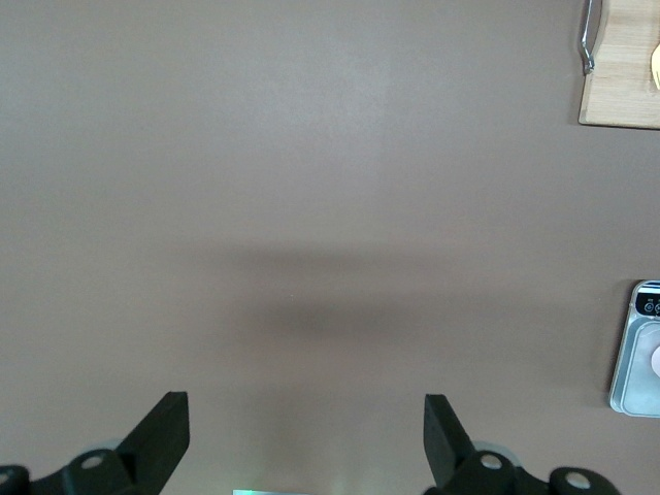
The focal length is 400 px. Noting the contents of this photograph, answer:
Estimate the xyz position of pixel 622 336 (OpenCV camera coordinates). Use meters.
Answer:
(0.422, 0.124, 0.578)

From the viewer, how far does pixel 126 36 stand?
502mm

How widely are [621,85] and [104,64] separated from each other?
2.168 ft

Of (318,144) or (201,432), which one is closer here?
(318,144)

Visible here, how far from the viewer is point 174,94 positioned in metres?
0.517

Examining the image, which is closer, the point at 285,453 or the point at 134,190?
the point at 134,190

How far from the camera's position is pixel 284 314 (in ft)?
1.899

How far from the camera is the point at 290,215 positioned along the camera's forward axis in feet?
1.800

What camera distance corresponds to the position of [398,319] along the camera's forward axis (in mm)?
578

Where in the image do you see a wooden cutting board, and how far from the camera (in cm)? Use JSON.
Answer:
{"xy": [623, 84], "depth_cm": 50.3}

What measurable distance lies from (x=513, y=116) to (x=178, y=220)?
0.468 m

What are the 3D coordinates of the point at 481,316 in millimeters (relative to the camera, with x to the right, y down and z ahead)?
(213, 93, 576)

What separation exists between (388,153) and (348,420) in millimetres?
403

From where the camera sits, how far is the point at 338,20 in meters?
0.496

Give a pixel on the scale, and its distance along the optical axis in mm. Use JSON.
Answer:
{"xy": [639, 360], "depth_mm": 553}

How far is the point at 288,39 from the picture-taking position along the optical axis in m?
0.501

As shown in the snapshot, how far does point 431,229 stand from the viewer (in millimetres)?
550

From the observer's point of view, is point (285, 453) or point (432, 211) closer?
point (432, 211)

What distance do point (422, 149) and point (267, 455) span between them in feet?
1.705
